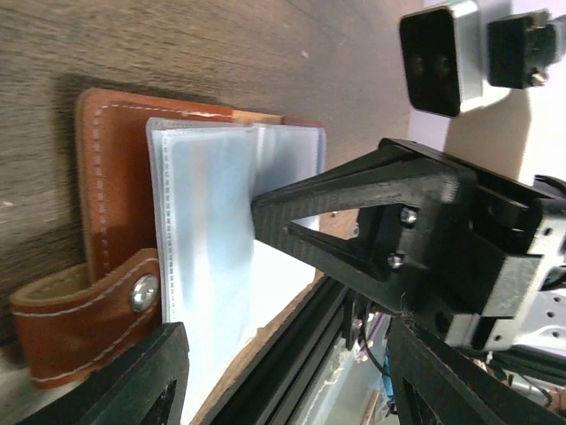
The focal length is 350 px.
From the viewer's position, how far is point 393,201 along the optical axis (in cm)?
13.4

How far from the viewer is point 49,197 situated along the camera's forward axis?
0.077 metres

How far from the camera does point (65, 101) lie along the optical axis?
0.253 feet

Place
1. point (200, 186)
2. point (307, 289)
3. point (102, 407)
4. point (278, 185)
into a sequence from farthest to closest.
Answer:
point (307, 289) > point (278, 185) > point (200, 186) > point (102, 407)

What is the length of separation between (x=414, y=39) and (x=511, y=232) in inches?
3.46

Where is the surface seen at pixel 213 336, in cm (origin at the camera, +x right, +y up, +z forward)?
(-2.6, -4.3, 12.2)

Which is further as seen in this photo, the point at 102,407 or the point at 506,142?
the point at 506,142

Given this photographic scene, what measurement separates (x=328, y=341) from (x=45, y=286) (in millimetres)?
277

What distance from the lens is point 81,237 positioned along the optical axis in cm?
8.6

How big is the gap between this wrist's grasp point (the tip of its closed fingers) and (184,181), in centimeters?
5.3

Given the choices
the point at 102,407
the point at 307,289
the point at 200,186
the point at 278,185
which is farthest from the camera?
the point at 307,289

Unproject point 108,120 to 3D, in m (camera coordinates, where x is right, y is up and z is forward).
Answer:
(-0.042, 0.022, 0.081)

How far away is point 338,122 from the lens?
254mm

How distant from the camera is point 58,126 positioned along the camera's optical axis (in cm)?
7.7

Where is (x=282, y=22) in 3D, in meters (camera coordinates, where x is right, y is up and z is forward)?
(-0.002, 0.089, 0.160)

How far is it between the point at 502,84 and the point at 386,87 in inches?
11.26

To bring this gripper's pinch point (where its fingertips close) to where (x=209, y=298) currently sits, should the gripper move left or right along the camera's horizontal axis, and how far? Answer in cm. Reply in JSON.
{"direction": "left", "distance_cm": 2.7}

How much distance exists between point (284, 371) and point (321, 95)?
0.601 feet

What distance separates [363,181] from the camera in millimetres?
136

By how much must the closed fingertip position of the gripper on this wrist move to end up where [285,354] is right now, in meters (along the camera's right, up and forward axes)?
(-0.002, -0.064, 0.150)

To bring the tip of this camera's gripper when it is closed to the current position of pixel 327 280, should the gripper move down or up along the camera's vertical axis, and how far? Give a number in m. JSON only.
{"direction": "down", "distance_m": 0.026}

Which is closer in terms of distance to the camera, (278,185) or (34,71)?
(34,71)

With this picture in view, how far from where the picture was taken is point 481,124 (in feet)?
0.491

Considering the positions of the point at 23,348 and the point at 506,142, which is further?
the point at 506,142

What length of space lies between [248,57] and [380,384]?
2.735 ft

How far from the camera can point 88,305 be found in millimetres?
75

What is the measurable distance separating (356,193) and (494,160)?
6.3 cm
